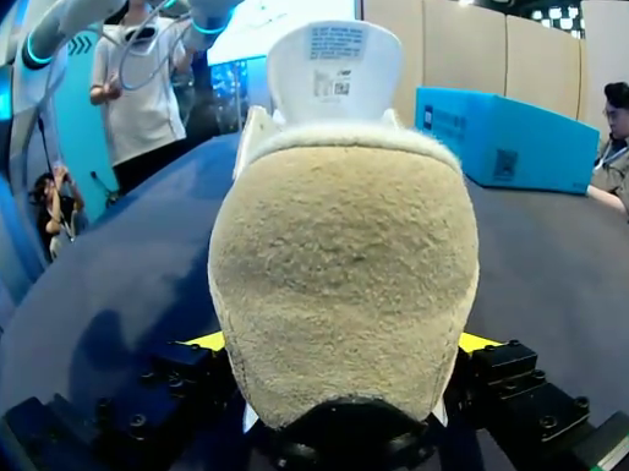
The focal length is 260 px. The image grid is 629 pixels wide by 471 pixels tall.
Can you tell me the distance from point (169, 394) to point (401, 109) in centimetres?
223.4

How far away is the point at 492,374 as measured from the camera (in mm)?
56

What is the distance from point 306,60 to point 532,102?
261.2 centimetres

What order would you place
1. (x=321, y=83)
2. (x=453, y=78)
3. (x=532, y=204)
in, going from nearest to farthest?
(x=321, y=83) → (x=532, y=204) → (x=453, y=78)

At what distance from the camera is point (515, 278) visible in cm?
16.0

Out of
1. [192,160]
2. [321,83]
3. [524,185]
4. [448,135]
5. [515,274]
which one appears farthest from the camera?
[192,160]

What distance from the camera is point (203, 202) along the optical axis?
0.33m

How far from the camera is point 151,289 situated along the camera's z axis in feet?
0.61

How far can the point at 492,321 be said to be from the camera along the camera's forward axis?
0.13 meters

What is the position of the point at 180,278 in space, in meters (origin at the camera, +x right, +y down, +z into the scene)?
(-0.115, 0.036, 0.198)

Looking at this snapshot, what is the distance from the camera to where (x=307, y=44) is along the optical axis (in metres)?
0.11

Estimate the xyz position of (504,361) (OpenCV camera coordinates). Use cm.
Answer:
(5.7, 4.0, 5.6)

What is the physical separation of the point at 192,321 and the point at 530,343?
0.739 ft

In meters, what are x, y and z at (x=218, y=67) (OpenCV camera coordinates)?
(-0.820, -1.347, 1.673)

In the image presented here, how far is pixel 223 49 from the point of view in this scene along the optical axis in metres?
1.41

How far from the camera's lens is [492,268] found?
17.5cm

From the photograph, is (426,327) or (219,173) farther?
(219,173)

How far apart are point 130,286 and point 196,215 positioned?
0.427ft

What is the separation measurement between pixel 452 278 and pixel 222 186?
38.1 centimetres

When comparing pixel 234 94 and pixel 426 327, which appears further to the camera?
pixel 234 94

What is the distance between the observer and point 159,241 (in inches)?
9.94

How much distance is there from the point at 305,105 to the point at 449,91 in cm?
38.9

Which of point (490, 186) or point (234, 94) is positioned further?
point (234, 94)
